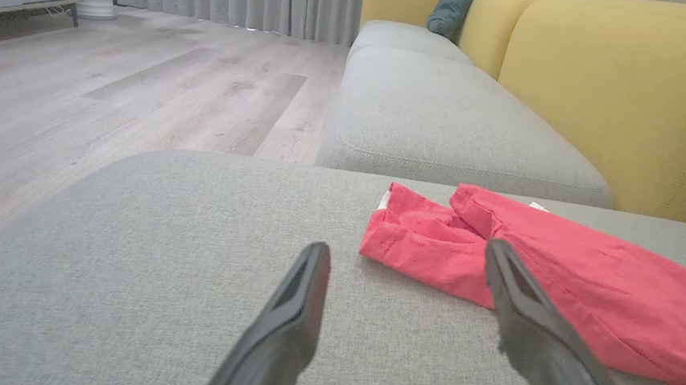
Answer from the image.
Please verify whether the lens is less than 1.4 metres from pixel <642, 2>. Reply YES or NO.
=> YES
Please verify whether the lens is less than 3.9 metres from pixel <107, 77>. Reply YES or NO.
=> YES
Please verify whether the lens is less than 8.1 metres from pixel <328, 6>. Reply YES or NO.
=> YES
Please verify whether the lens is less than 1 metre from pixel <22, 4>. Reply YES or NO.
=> NO
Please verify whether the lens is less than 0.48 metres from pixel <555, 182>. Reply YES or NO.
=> NO
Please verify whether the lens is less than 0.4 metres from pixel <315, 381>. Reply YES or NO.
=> YES
